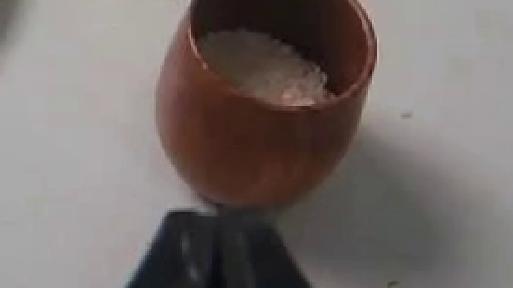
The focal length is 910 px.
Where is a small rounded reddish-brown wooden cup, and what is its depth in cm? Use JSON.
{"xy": [246, 151], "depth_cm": 30.3}
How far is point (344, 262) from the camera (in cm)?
34.3
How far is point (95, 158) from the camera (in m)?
0.353
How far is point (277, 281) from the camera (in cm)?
9.6
